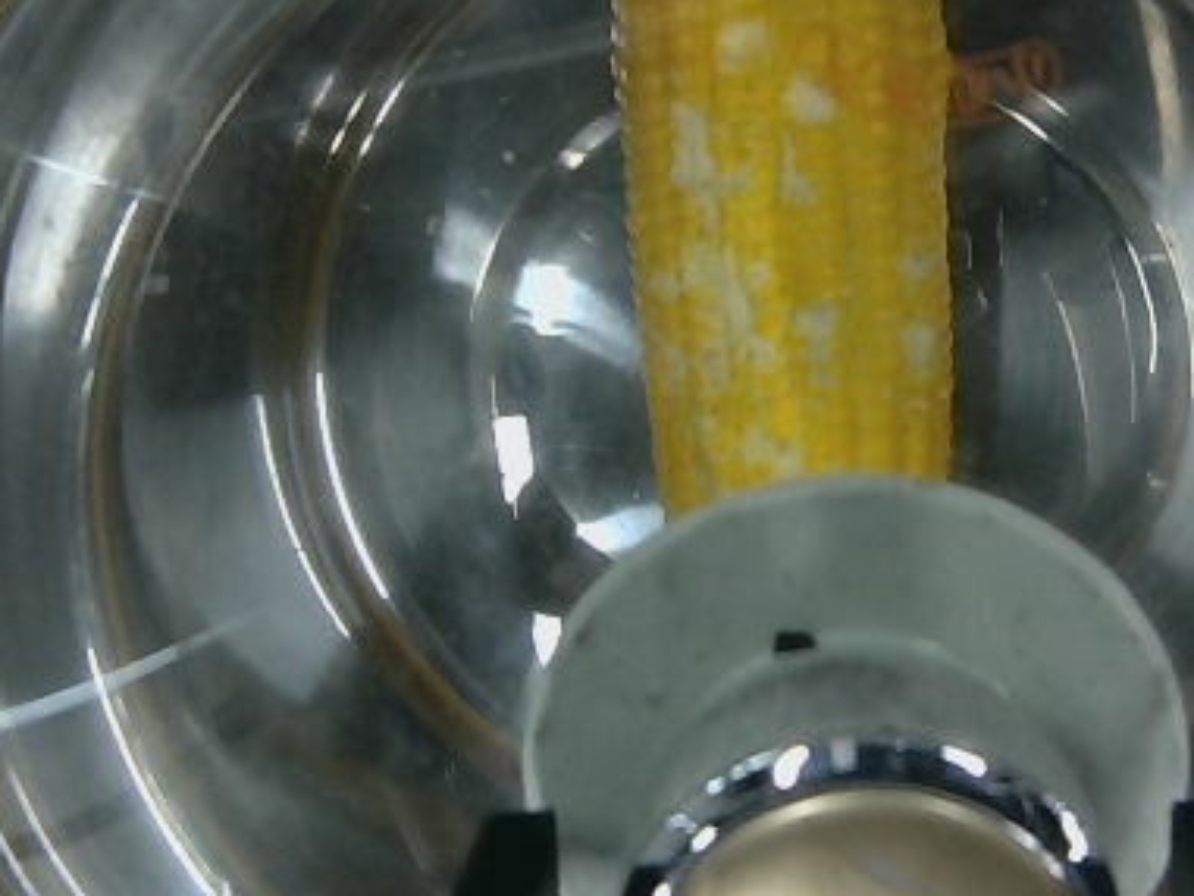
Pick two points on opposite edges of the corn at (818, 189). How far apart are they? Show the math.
Actual size ≈ 4.8 cm
Opposite edges: (627, 206), (943, 179)
Apparent size = √((943 − 627)² + (206 − 179)²) = 317 px
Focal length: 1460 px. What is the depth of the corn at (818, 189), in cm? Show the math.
Distance = focal length × actual size / apparent size = 1460 × 4.8 / 317 = 22.1 cm
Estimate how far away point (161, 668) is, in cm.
21.1
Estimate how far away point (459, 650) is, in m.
0.285
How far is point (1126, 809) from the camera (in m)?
0.153
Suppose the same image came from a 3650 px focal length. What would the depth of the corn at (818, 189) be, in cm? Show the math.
Distance = focal length × actual size / apparent size = 3650 × 4.8 / 317 = 55.3 cm
